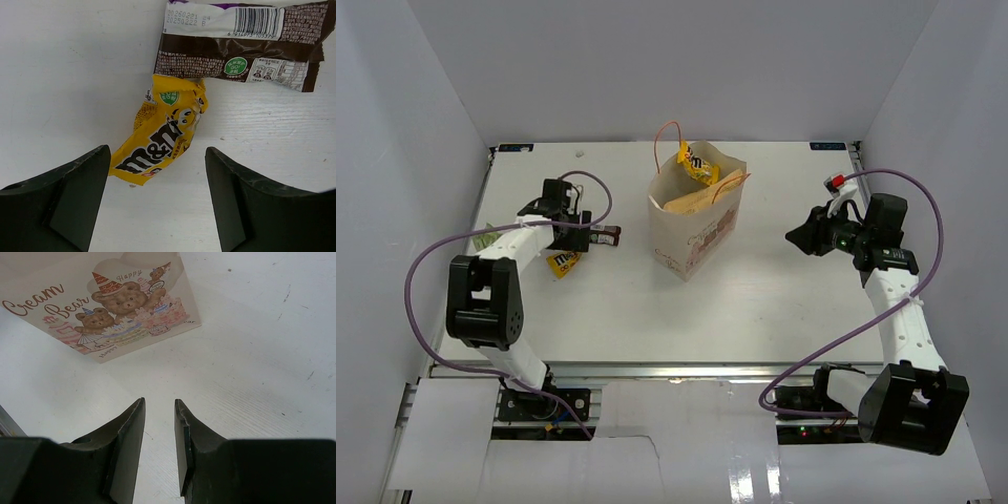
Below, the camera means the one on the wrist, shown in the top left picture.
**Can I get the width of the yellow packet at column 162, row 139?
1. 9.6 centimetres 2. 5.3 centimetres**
2. 5.3 centimetres

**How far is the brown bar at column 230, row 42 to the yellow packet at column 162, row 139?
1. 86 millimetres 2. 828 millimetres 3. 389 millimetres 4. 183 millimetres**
1. 86 millimetres

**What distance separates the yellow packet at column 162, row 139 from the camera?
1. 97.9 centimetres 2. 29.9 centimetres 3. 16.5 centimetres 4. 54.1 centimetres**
3. 16.5 centimetres

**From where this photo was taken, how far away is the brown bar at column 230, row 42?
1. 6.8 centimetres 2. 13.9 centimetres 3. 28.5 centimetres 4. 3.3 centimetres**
2. 13.9 centimetres

